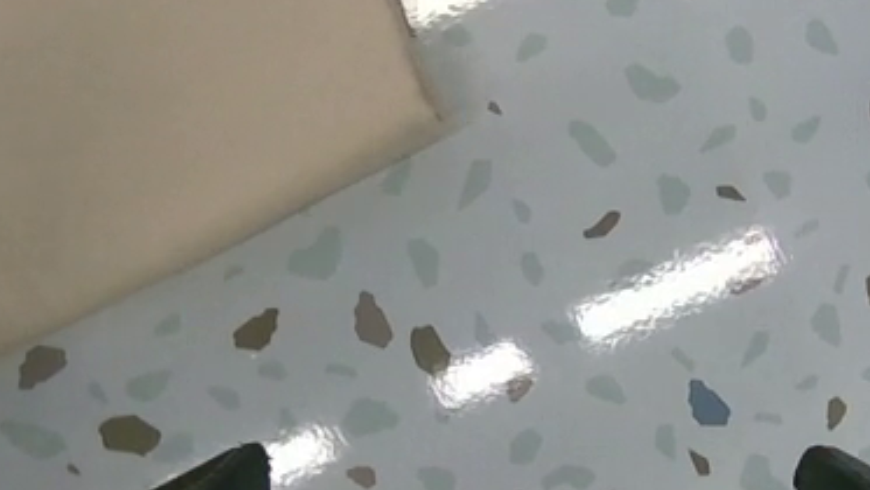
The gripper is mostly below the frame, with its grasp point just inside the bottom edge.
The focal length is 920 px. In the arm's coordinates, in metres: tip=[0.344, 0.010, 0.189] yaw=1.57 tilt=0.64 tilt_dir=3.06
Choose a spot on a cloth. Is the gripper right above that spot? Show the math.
Cloth: pixel (94, 36)
Where the gripper would land: (511, 290)
Gap right in the picture ≈ -0.132 m
Gap up in the picture ≈ 0.085 m
Picture right, in the arm's axes = (cos(yaw), sin(yaw)) = (cos(1.57), sin(1.57)) = (0.001, 1.000)
Picture up, in the arm's axes = (-sin(yaw), cos(yaw)) = (-1.000, 0.001)
Move = gap right * picture right + gap up * picture up = -0.132 * (0.001, 1.000) + 0.085 * (-1.000, 0.001) = (-0.085, -0.132) m
Goal = tip + move = (0.344, 0.010) + (-0.085, -0.132) = (0.259, -0.122) m
Distance to move = sqrt((-0.085)^2 + (-0.132)^2) = 0.157 m
Lined up (within 0.02 m)? 0.157 >= 0.02, so no
